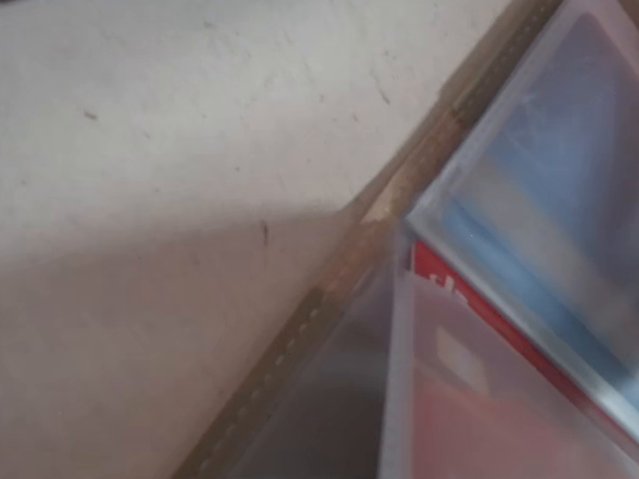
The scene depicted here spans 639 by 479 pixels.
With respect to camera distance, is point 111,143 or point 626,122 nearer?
point 111,143

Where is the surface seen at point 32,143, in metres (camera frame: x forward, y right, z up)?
(0.089, -0.040, 0.014)

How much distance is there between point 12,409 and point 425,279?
67 mm

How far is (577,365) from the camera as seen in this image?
11.1cm

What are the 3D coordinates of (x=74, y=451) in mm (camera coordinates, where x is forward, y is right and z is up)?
(94, -36, -30)

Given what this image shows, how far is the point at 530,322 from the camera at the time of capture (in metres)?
0.108

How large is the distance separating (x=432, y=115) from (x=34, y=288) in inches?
2.81

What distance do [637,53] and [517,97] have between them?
0.039 m

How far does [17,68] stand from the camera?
88 millimetres

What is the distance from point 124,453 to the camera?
9.5cm

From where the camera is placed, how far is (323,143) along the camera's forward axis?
9.8 centimetres

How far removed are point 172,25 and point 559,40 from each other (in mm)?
79

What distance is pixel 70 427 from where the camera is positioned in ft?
0.306

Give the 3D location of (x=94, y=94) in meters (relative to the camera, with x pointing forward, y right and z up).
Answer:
(0.090, -0.033, 0.021)

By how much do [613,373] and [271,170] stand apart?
0.090m

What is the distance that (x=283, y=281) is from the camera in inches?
3.87

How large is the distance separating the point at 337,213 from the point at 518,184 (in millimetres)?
40

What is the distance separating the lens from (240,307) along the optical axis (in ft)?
0.319

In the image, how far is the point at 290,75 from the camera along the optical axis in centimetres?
9.6
